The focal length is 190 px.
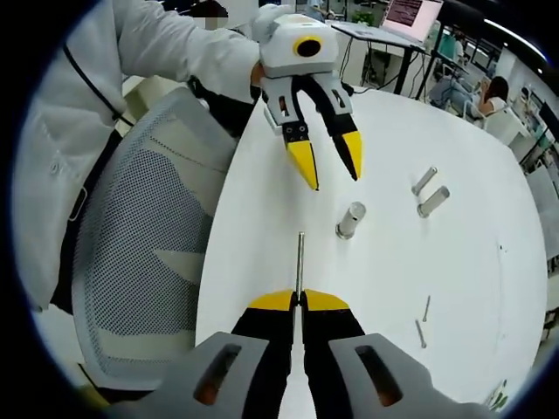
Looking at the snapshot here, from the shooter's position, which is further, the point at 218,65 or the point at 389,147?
the point at 389,147

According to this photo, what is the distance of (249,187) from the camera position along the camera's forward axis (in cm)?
27.8

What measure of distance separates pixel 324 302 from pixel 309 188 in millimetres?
199

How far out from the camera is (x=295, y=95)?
0.17m

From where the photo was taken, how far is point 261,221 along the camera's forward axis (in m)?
0.25

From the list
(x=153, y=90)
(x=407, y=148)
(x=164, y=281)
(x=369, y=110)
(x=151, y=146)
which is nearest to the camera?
(x=151, y=146)

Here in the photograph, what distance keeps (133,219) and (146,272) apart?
77mm

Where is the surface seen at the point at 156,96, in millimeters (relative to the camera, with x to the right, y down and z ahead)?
(-1171, -1005, 1058)

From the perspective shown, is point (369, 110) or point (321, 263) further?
point (369, 110)

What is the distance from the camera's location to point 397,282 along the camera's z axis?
203 millimetres

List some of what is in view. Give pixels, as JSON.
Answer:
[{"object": "cotter pin", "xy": [300, 261]}]

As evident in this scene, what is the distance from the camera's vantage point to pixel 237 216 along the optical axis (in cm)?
25.8

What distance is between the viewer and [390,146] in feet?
1.01

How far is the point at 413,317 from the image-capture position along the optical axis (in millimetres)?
177

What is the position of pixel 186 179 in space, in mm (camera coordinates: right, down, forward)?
(-176, -53, 275)

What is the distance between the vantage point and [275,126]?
16.8cm

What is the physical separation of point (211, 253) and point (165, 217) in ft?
0.31

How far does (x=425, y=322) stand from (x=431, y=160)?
309mm
